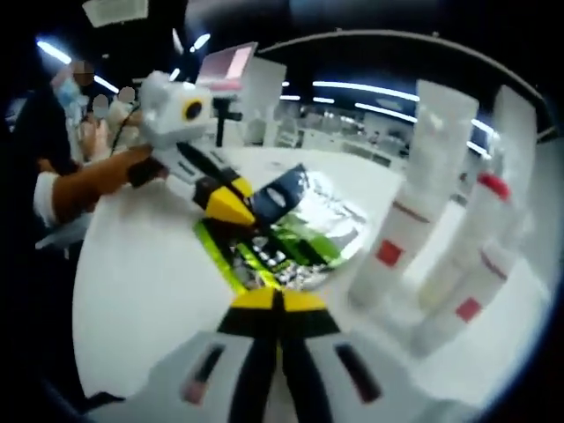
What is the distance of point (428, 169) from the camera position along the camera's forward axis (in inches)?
2.96

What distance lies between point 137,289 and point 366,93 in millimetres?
5390

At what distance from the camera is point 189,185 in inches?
6.28

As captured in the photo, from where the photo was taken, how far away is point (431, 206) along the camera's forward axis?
7.7 centimetres

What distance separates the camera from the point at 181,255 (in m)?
0.139

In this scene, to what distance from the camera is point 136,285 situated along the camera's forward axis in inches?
3.85

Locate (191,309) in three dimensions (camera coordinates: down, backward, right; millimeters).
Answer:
(66, -98, -58)

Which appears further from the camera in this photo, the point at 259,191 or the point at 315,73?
the point at 315,73

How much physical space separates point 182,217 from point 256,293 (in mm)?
130

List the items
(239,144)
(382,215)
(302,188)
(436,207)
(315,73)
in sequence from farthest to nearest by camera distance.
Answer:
(315,73), (239,144), (382,215), (302,188), (436,207)

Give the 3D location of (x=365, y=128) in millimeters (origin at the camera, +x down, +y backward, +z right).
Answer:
(-2241, -4425, 2387)

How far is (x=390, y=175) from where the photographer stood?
0.689 m

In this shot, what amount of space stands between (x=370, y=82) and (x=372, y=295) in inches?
193.46

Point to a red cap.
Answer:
(493, 187)

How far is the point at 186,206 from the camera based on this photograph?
209 mm

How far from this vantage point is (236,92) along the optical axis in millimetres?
552

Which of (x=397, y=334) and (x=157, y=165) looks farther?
(x=157, y=165)

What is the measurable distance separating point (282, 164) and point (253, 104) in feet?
14.498
